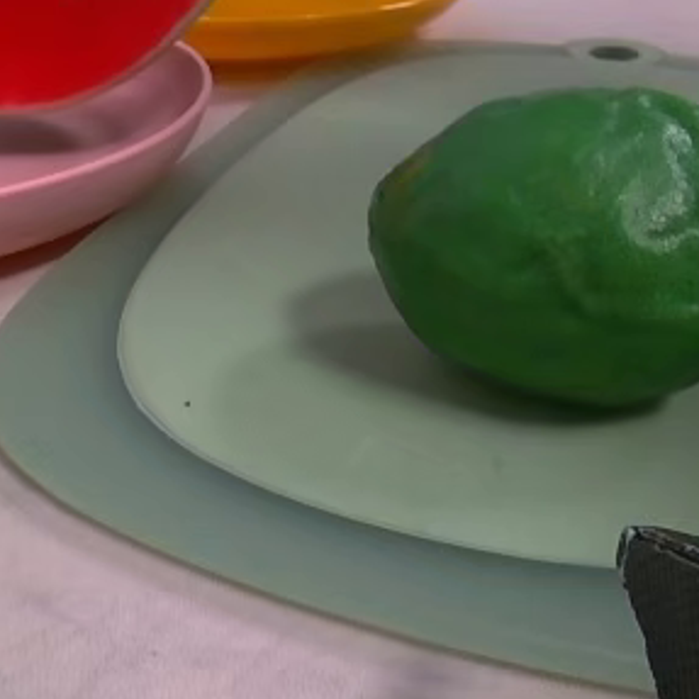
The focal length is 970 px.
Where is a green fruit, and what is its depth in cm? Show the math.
Pixel: (590, 244)
Endpoints: (588, 88), (588, 403)
Span in the image = 403 - 88 = 315 px
Physical span ~ 5.2 cm
Distance = focal length * physical span / span in the image = 970 * 5.2 / 315 = 16.0 cm
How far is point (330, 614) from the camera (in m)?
0.143
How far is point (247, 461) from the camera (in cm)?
16.7
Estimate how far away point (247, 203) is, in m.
0.251
